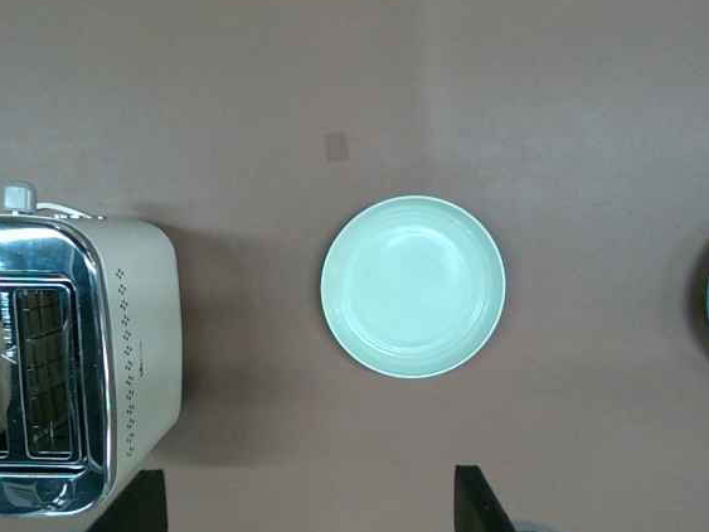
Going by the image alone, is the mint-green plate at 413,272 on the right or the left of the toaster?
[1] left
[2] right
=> 2
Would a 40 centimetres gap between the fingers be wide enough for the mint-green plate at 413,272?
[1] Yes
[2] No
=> 1
